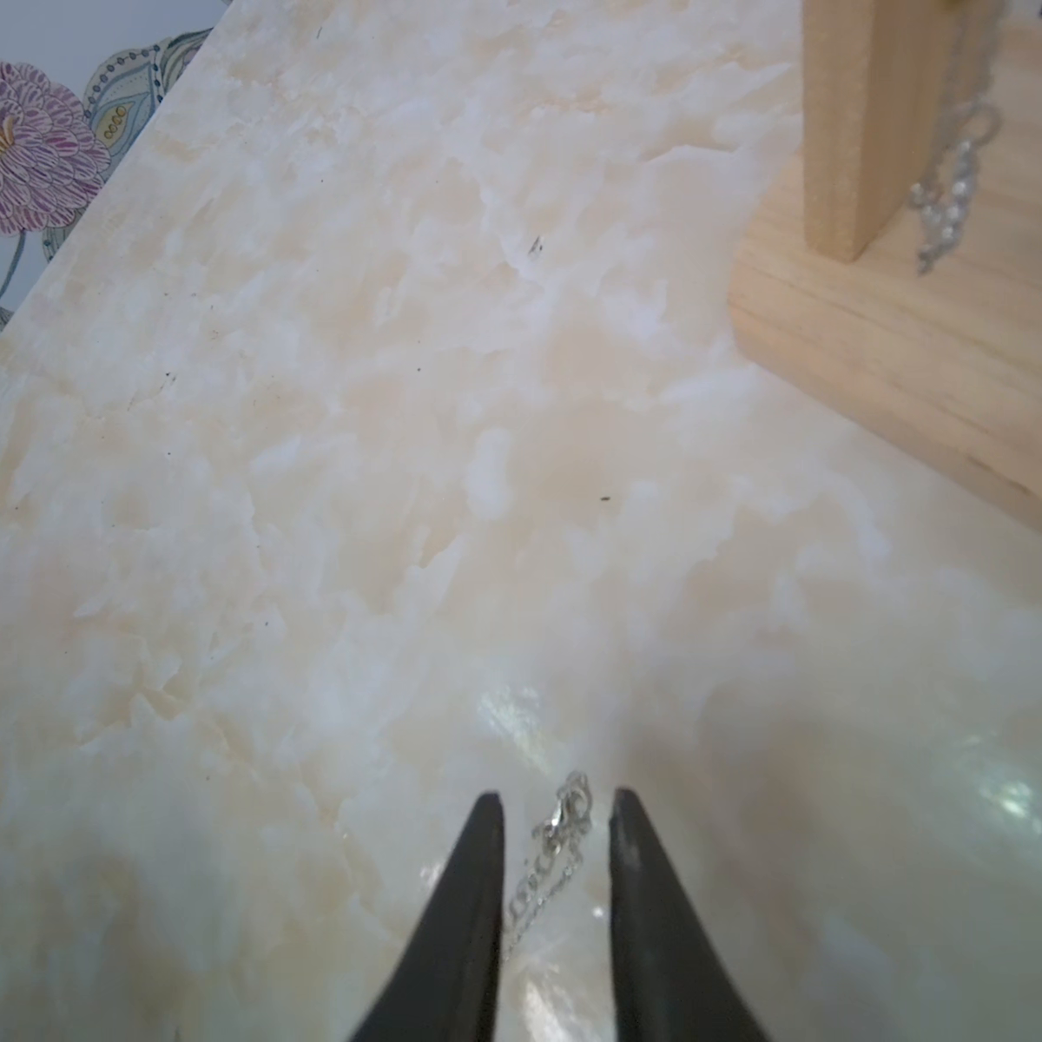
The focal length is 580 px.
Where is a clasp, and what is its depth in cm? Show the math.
Location: (571, 808)
Edge pixels: (546, 852), (589, 787)
Apparent size = √((589 - 546)² + (852 - 787)²) = 78 px
Actual size ≈ 1.6 cm
Depth = focal length · actual size / apparent size = 580 · 1.6 / 78 = 11.9 cm
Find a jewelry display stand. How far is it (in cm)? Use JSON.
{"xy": [1001, 342], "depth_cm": 10.9}
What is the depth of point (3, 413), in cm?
30.4
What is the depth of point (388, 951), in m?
0.134
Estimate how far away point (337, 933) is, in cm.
14.1
